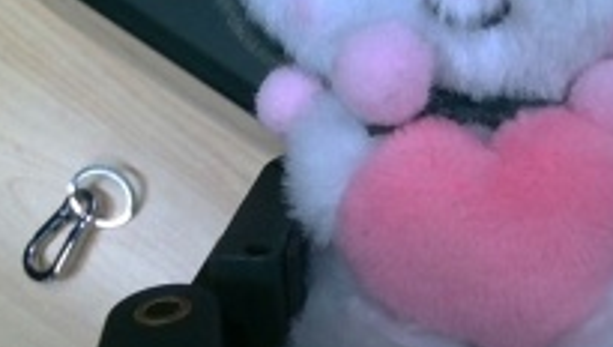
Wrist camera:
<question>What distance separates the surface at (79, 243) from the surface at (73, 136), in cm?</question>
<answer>5.1 cm</answer>
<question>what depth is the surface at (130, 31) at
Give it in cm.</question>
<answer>32.1 cm</answer>
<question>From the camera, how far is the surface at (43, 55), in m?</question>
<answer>0.333 m</answer>
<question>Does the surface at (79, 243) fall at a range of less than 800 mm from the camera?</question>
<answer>Yes</answer>
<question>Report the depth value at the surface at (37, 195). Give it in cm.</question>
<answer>33.2 cm</answer>
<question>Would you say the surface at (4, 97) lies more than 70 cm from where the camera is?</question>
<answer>No</answer>
